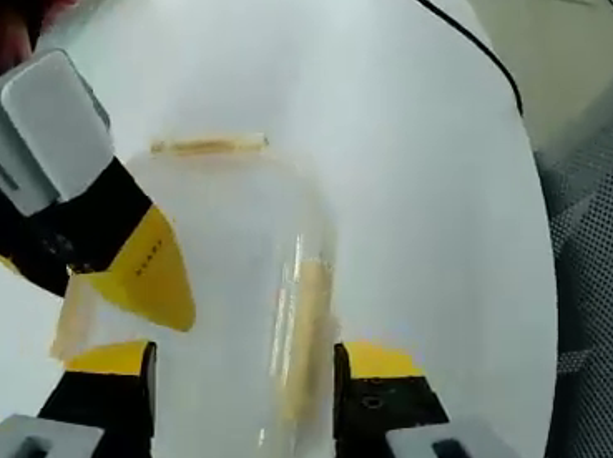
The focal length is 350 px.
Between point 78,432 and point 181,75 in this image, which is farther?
point 181,75

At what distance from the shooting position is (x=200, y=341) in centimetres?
20.1

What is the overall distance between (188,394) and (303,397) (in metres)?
0.069

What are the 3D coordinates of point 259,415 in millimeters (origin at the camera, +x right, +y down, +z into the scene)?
(-22, 107, 180)

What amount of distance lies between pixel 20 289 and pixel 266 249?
0.229 m

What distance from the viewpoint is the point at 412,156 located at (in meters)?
0.227

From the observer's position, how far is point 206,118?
269mm

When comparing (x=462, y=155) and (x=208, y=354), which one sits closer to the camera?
(x=208, y=354)

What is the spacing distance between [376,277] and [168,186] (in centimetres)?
16.2

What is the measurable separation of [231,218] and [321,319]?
89 millimetres

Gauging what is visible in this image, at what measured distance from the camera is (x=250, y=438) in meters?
0.175

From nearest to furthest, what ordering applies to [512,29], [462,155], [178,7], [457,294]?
[457,294]
[462,155]
[178,7]
[512,29]

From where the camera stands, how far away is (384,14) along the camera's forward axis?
286 millimetres

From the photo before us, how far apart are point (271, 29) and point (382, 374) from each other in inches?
12.45

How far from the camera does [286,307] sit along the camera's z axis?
0.203 meters

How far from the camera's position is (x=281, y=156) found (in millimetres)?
242

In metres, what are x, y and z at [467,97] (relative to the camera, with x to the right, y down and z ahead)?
(0.128, -0.095, 0.237)

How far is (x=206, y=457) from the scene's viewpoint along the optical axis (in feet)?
0.564

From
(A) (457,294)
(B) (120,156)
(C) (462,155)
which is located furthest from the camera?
(B) (120,156)

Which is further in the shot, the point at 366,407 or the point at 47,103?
the point at 366,407

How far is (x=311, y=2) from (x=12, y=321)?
426 millimetres

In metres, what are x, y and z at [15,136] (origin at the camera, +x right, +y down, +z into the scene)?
(-0.059, -0.017, 0.053)

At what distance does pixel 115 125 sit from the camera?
0.287 m
